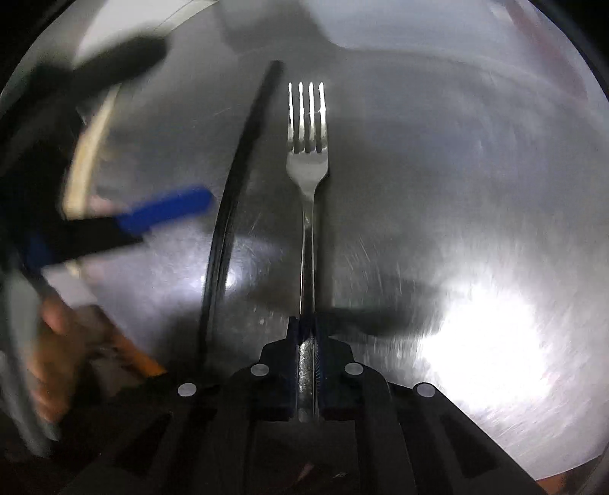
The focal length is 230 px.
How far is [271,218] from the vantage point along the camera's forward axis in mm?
133

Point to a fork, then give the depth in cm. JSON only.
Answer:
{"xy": [307, 167], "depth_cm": 12.5}

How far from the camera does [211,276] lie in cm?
14.7

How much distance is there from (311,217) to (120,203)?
0.24 meters

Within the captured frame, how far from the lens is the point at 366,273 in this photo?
0.383ft

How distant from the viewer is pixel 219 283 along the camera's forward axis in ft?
0.48

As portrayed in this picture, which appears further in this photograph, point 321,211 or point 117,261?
point 117,261

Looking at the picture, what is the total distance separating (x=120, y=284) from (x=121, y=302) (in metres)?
0.02

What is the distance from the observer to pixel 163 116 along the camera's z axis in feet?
0.57

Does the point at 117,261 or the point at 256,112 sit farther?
the point at 117,261

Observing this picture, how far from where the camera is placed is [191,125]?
155 mm

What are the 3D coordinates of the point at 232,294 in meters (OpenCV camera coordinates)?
(-0.045, 0.020, 0.142)

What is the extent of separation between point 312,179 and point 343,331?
0.09m

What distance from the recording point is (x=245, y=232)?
13.8cm

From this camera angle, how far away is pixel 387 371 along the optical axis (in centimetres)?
11.0

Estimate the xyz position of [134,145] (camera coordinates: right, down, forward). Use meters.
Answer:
(-0.204, -0.144, 0.200)

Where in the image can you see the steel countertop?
(457, 190)

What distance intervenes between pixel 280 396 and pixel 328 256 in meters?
0.08

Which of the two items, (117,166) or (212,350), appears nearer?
(212,350)
